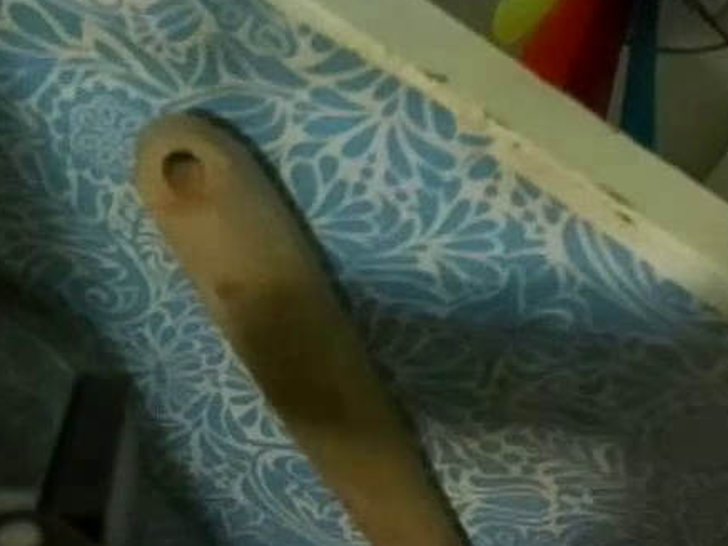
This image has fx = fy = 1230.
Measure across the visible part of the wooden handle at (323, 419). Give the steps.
Physical span ≈ 2.1 cm
Opposite edges: (292, 439), (381, 385)
Span in pixels = √((381 - 292)² + (439 - 385)²) = 104 px
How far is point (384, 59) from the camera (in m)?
0.203
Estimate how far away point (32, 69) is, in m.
0.220
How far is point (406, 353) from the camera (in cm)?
25.2
